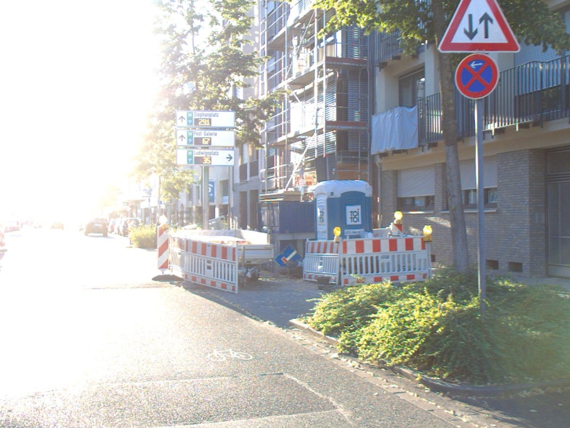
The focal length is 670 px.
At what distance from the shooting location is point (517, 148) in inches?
627

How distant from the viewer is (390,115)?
2053 cm

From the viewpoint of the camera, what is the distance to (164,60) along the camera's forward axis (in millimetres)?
21976

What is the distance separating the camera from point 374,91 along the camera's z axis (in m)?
23.1

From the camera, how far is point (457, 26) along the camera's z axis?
20.8 feet

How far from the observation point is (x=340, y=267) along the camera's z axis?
1474 cm

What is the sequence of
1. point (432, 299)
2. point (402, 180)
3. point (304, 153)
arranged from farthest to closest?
point (304, 153) > point (402, 180) > point (432, 299)

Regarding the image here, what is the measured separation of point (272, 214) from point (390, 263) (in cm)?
498

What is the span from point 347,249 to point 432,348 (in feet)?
24.9

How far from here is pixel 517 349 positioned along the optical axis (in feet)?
20.7

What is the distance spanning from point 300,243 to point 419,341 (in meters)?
11.8

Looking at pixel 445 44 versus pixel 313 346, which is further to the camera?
pixel 313 346

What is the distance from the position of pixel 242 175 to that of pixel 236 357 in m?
33.0

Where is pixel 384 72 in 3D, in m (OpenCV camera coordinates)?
(3.22, -4.38, 21.85)

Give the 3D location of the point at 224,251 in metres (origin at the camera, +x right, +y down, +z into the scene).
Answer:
(-1.26, 0.75, 14.01)

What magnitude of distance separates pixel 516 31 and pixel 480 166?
11.6 m

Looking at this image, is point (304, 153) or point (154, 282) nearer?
point (154, 282)

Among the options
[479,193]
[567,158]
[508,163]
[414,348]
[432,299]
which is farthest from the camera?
[479,193]

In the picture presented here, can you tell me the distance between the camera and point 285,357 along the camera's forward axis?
7.66 meters

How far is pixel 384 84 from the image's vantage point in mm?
21886

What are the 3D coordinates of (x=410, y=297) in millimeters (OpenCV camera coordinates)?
(1564, 984, 8334)

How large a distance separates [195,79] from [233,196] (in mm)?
19984

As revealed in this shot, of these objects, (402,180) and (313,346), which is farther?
(402,180)
